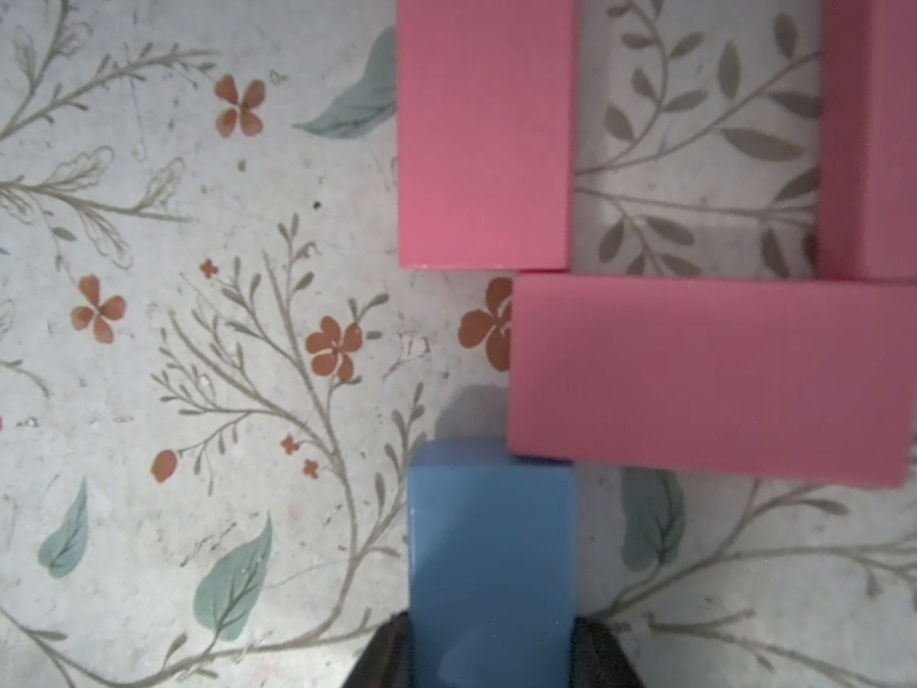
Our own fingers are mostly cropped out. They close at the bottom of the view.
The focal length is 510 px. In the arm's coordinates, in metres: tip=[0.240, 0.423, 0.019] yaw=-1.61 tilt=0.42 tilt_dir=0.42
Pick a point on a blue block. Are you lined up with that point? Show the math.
Blue block: at (493, 529)
Spot straight below the gripper: (501, 651)
Gap right in the picture ≈ -0.001 m
Gap up in the picture ≈ 0.024 m
Picture right, in the arm's axes = (cos(yaw), sin(yaw)) = (cos(-1.61), sin(-1.61)) = (-0.039, -0.999)
Picture up, in the arm's axes = (-sin(yaw), cos(yaw)) = (0.999, -0.039)
Move = gap right × picture right + gap up × picture up = -0.001 × (-0.039, -0.999) + 0.024 × (0.999, -0.039) = (0.024, 0.000) m
New position = tip + move = (0.240, 0.423) + (0.024, 0.000) = (0.264, 0.423) m
Length of the move = √(0.024² + 0.000²) = 0.024 m
Lined up (within 0.02 m)? 0.024 ≥ 0.02, so no
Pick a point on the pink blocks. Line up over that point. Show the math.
Pink blocks: at (715, 378)
Spot straight below the gripper: (501, 651)
Gap right in the picture ≈ 0.034 m
Gap up in the picture ≈ 0.049 m
Picture right, in the arm's axes = (cos(yaw), sin(yaw)) = (cos(-1.61), sin(-1.61)) = (-0.039, -0.999)
Picture up, in the arm's axes = (-sin(yaw), cos(yaw)) = (0.999, -0.039)
Move = gap right × picture right + gap up × picture up = 0.034 × (-0.039, -0.999) + 0.049 × (0.999, -0.039) = (0.048, -0.036) m
New position = tip + move = (0.240, 0.423) + (0.048, -0.036) = (0.288, 0.387) m
Length of the move = √(0.048² + (-0.036)²) = 0.060 m
Lined up before moving (within 0.02 m)? 0.060 ≥ 0.02, so no
